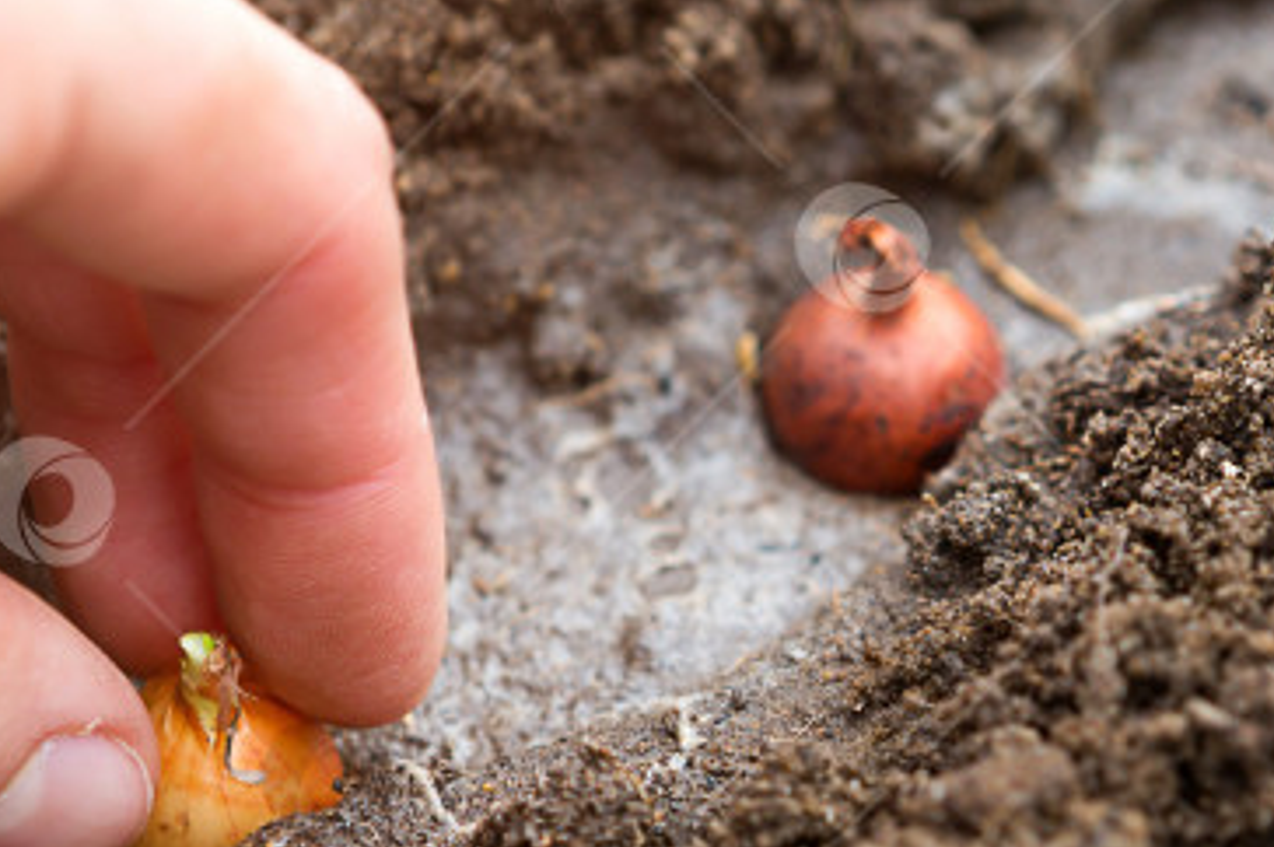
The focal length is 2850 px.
- Tell me the width of the small bulb in soil @ (x=880, y=369) in the real world. (in centimetres) Number only.
= 2.1
- Find the distance between the small bulb in soil @ (x=880, y=369) and the camera. (in centimetres) Number only.
= 25.7
